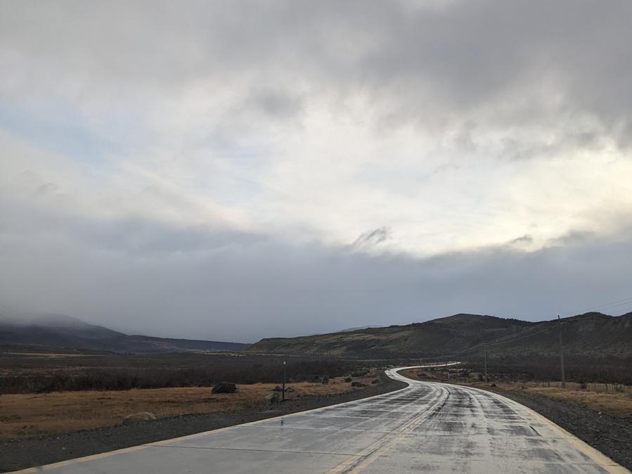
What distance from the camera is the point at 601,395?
3269 cm

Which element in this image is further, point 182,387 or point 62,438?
point 182,387

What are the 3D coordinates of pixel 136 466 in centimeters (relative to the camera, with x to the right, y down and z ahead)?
(-299, 382, 855)

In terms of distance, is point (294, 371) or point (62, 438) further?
point (294, 371)

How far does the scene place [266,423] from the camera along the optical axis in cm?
1562

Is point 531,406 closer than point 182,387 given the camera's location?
Yes

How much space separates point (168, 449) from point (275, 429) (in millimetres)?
4114

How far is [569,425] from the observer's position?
54.6 ft

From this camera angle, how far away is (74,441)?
11812 mm

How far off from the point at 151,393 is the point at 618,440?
31.1 metres

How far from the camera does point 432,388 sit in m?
41.8

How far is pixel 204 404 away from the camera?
27156 mm

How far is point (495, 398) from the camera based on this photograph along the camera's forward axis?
1249 inches

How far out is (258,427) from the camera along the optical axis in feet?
46.9

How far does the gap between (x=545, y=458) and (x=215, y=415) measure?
11.7 meters

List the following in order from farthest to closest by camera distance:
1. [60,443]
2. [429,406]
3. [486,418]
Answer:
[429,406]
[486,418]
[60,443]

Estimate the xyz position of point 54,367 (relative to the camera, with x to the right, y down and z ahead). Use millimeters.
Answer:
(-38713, 19304, 76000)

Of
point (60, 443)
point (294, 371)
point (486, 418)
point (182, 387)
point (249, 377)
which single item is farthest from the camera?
point (294, 371)

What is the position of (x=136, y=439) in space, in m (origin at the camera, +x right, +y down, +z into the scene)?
(-4.15, 4.67, 11.88)

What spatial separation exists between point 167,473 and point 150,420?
9.52m

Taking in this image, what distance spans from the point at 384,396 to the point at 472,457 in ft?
67.6

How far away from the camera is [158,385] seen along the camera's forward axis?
47062mm

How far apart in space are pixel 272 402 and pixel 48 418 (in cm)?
1000
